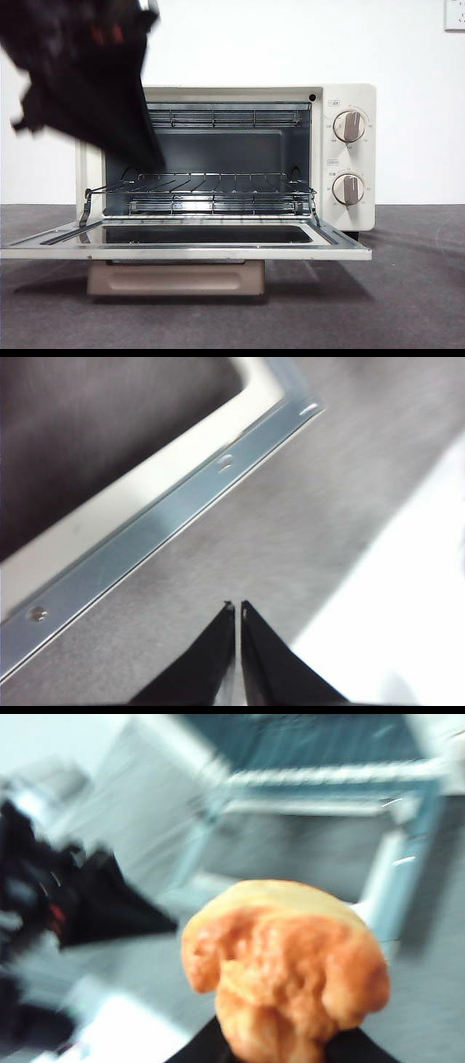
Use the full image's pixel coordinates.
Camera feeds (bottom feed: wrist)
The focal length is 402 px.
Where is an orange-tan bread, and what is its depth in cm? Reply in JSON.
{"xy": [284, 968], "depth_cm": 7.8}
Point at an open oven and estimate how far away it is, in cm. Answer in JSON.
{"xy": [324, 740], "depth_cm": 46.1}
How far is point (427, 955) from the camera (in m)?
0.316
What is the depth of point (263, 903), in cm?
8.8
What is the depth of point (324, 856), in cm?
41.8
